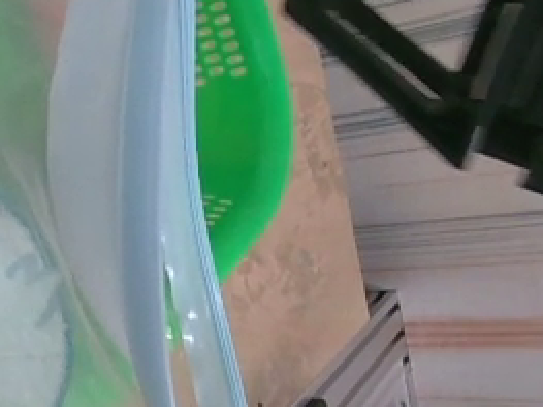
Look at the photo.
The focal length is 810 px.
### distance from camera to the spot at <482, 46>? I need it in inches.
9.6 in from the camera.

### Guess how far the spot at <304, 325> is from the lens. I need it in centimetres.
Maybe 66.0 cm.

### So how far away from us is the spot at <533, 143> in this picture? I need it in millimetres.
The camera is 244 mm from the spot at <533, 143>.

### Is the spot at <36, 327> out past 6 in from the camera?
yes

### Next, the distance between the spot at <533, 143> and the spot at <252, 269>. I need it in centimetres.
36.9 cm

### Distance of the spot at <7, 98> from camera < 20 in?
yes

